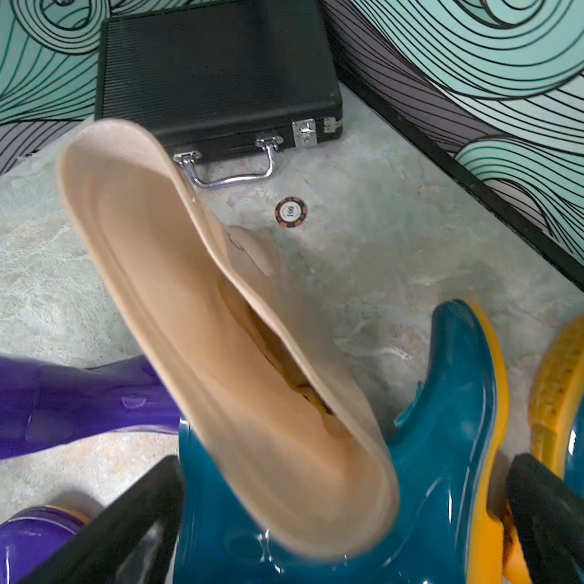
Determine the lateral and vertical displacement of the end effector required to align it with the metal handle in the gripper's frame.
Answer:
7.8 in to the left and 1.5 in up.
How much lateral travel brings the tool tip in line with the bright blue boot at (442, 542)?
Answer:
3.2 in to the right.
Along the gripper's forward direction, how far do the fingertips have left to the metal handle?
Answer:
15.0 in.
tell me up or down in the wrist image to point at the bright blue boot at (442, 542)
Answer:
Down.
